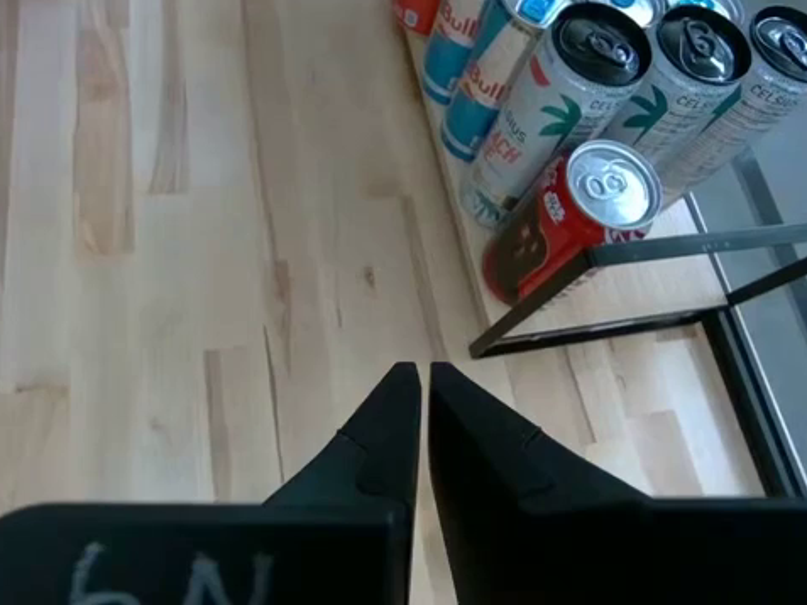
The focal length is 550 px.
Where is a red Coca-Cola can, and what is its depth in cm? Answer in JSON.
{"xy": [591, 207], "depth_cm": 27.8}
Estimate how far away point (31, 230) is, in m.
0.402
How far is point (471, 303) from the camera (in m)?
0.438
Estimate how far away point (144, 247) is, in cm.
41.2
